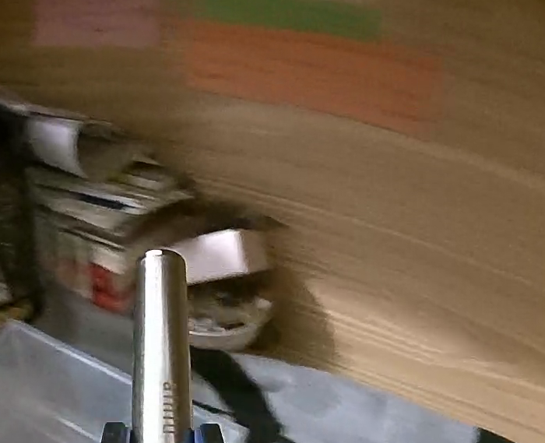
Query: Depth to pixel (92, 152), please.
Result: About 409 millimeters.
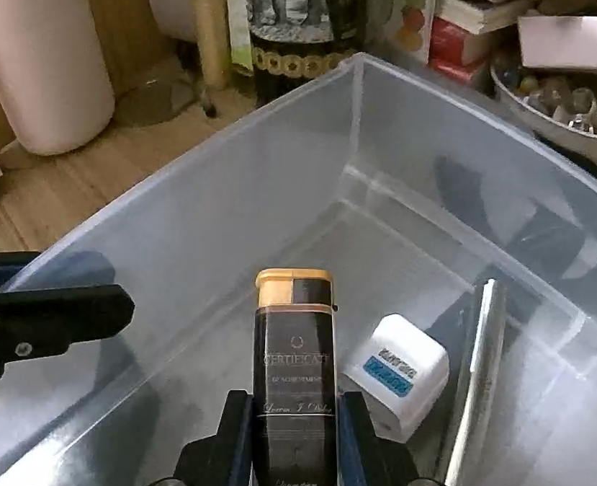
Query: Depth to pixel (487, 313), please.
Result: About 170 millimeters.
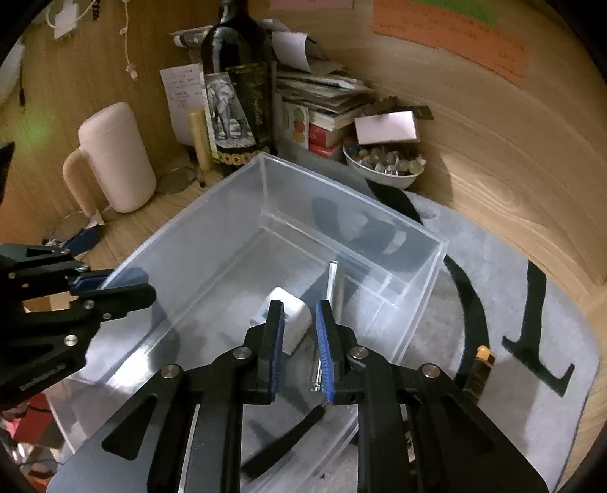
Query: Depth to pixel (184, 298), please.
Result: About 185 millimeters.
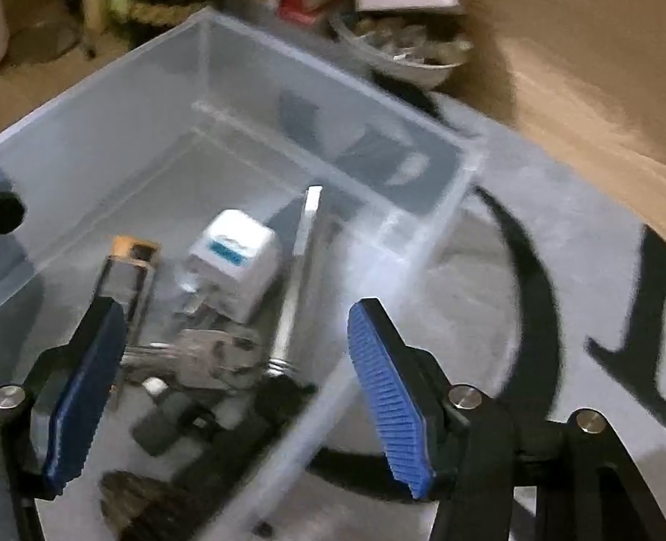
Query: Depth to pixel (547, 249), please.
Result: About 278 millimeters.
